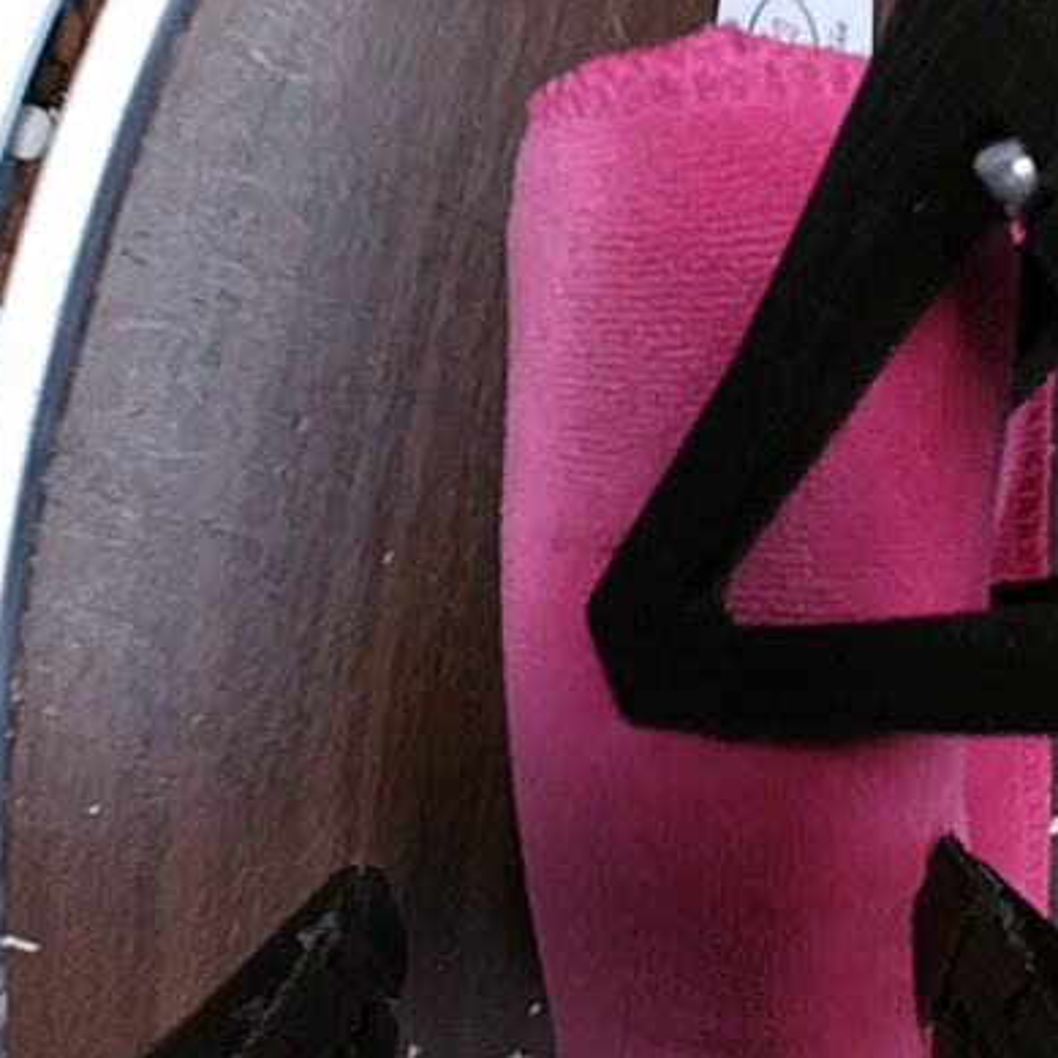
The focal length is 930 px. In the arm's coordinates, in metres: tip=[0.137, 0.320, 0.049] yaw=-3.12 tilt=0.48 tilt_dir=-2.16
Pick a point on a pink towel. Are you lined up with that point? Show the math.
Pink towel: pixel (722, 885)
Where the gripper would land: (654, 905)
Offset right in the picture ≈ 0.007 m
Offset up in the picture ≈ 0.003 m
Picture right, in the arm's axes = (cos(yaw), sin(yaw)) = (cos(-3.12), sin(-3.12)) = (-1.000, -0.022)
Picture up, in the arm's axes = (-sin(yaw), cos(yaw)) = (0.022, -1.000)
Move = offset right * picture right + offset up * picture up = 0.007 * (-1.000, -0.022) + 0.003 * (0.022, -1.000) = (-0.007, -0.003) m
Goal = tip + move = (0.137, 0.320) + (-0.007, -0.003) = (0.130, 0.317) m
Distance to move = sqrt((-0.007)^2 + (-0.003)^2) = 0.008 m
Lined up (within 0.02 m)? 0.008 < 0.02, so yes
